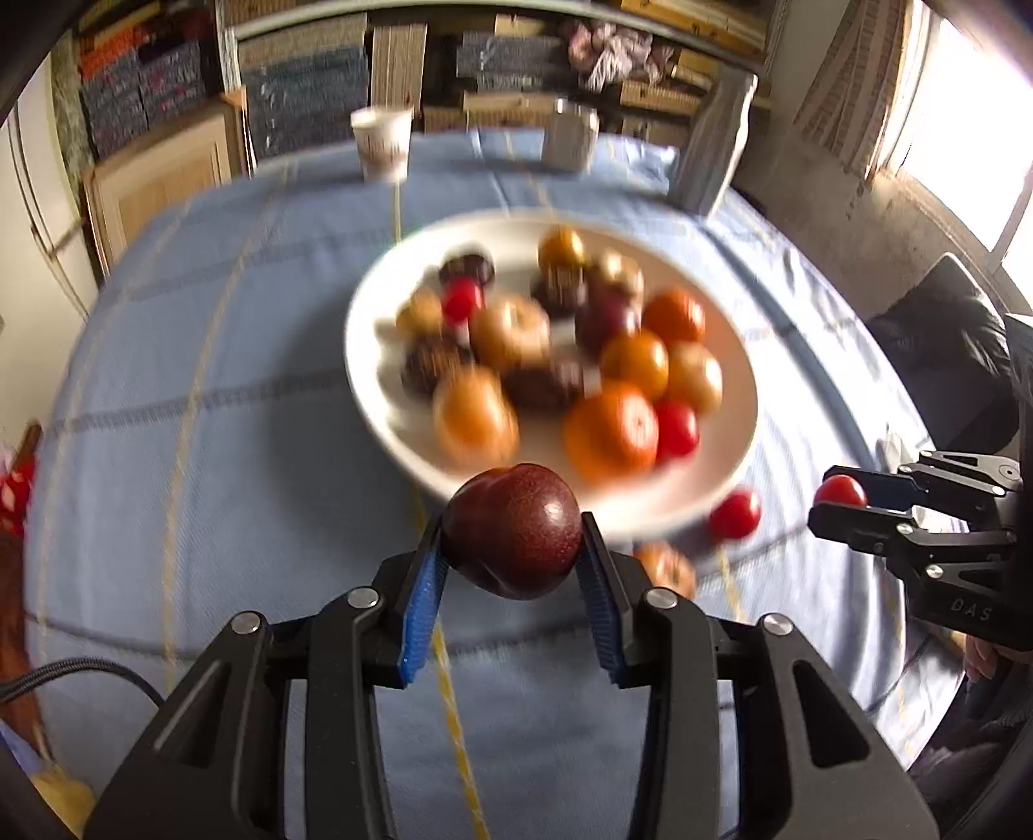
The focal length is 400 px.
Input: Is the plate near x=676, y=494 farther from the camera than the dark maroon fruit near x=511, y=526, or is it the other way around?
Output: The plate.
Input: how far the plate near x=676, y=494 from the dark maroon fruit near x=511, y=526
Output: 12.4cm.
Input: Let's figure out how wide the dark maroon fruit near x=511, y=526 is.
Output: 3.7cm.
